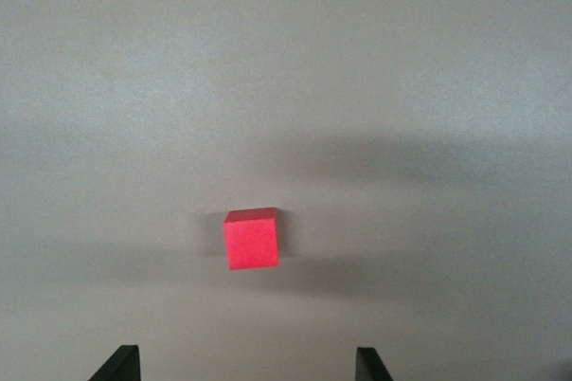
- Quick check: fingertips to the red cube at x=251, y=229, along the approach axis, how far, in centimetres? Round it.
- In the pointing direction, the distance still to close between the jaws and the red cube at x=251, y=229 is 8 centimetres.
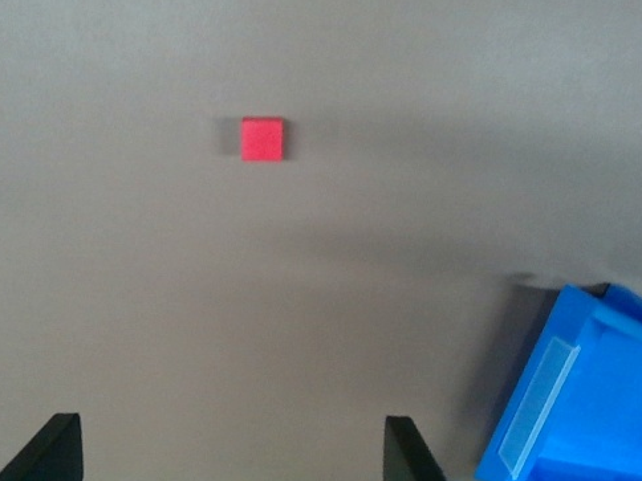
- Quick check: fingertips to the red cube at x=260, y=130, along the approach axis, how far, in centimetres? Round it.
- In the pointing direction, the distance still to close between the jaws and the red cube at x=260, y=130 is 29 centimetres.
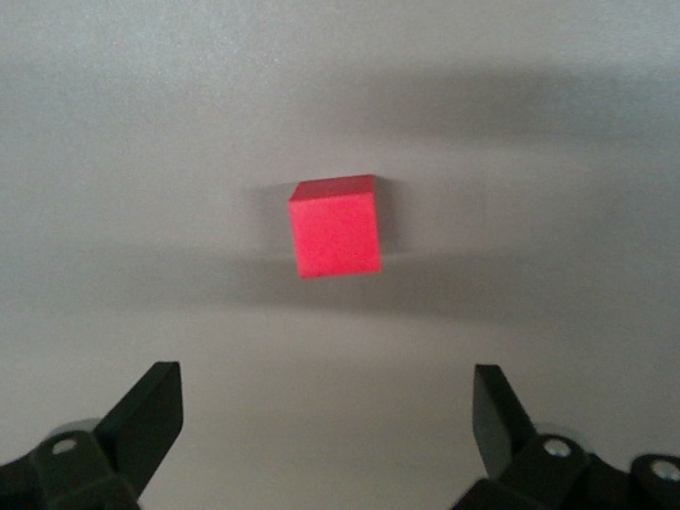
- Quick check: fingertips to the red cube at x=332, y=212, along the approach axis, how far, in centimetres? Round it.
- In the pointing direction, the distance still to close between the jaws and the red cube at x=332, y=212 is 3 centimetres.
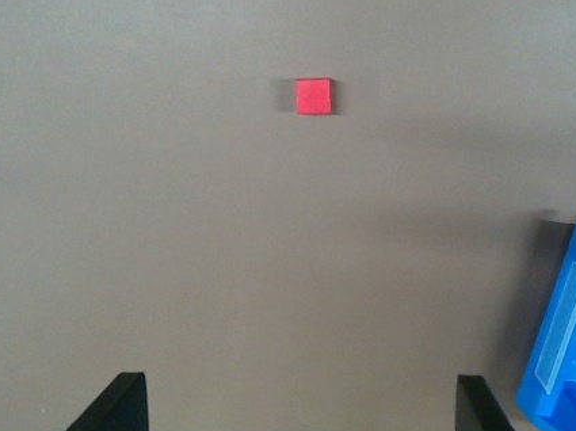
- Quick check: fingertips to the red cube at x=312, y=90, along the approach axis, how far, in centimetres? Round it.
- In the pointing direction, the distance still to close between the jaws and the red cube at x=312, y=90 is 39 centimetres.
